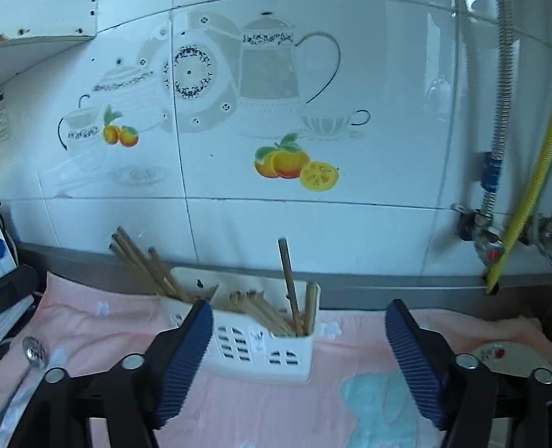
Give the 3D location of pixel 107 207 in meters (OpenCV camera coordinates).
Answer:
(-0.271, -0.027, 0.415)

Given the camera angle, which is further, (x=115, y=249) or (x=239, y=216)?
(x=239, y=216)

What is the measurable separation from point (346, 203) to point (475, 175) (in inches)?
6.90

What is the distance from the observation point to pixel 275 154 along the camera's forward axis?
33.8 centimetres

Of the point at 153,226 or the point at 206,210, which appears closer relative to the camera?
the point at 206,210

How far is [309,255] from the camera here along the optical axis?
397 mm

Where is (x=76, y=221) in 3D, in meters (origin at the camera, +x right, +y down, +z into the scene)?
(-0.364, -0.005, 0.444)

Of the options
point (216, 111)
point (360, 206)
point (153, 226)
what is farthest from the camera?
point (153, 226)

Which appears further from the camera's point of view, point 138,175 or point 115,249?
point 138,175

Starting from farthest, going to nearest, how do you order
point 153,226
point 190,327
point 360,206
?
point 153,226
point 360,206
point 190,327

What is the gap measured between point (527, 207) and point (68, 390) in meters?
0.46

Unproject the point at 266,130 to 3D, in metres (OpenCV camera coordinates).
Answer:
(-0.011, -0.107, 0.325)

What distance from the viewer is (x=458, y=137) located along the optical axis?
0.944 feet

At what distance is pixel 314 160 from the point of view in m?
0.33

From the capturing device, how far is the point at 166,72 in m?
0.31

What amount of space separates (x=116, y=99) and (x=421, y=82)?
1.247 ft

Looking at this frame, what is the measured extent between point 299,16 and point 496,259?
35.6 centimetres

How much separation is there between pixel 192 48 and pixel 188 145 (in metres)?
0.12

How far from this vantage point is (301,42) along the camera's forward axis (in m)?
0.27

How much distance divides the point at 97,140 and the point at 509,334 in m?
0.70

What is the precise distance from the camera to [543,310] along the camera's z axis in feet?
1.13

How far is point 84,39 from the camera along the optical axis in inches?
10.90

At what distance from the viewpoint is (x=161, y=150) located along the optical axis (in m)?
0.36
